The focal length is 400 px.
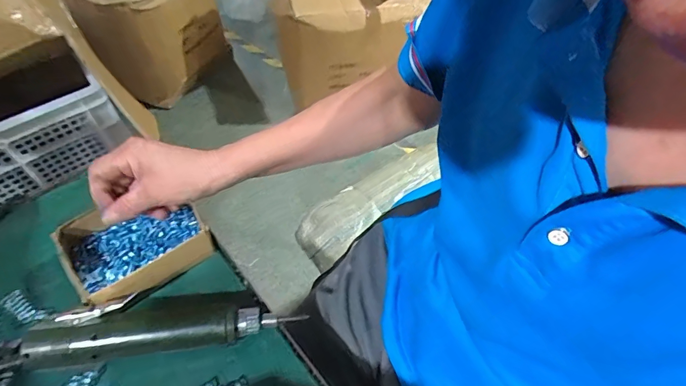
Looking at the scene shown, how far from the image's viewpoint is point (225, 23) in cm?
175.2

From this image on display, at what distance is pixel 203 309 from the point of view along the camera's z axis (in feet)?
1.295

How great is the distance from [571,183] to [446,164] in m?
0.138

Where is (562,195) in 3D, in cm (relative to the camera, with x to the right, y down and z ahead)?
(11.7, 0.1, 21.5)

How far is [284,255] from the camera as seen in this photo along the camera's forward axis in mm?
1250

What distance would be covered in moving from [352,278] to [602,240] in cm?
32.5

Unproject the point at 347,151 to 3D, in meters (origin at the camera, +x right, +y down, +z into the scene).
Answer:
(0.005, -0.045, 0.437)

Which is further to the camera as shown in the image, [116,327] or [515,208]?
[116,327]

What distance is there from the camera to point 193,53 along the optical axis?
1.519 metres

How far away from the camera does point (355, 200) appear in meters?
0.677

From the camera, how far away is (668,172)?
0.174m

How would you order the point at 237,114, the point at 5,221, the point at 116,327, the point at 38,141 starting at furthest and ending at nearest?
the point at 237,114, the point at 38,141, the point at 5,221, the point at 116,327

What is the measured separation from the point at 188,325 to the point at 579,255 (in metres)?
0.326

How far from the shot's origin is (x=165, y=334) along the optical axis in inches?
14.51

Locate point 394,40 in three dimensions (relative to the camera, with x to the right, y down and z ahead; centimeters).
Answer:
(17.0, -50.6, 134.1)

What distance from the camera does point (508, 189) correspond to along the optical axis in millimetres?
254

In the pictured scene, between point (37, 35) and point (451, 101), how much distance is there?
69.1 cm

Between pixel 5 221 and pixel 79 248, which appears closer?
pixel 79 248

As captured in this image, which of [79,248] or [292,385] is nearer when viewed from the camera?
[292,385]

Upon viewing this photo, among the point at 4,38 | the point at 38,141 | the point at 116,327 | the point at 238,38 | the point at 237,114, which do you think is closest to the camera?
the point at 116,327

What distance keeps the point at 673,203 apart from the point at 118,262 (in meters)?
0.446

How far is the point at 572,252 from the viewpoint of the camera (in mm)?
213

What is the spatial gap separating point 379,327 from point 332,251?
19.0cm
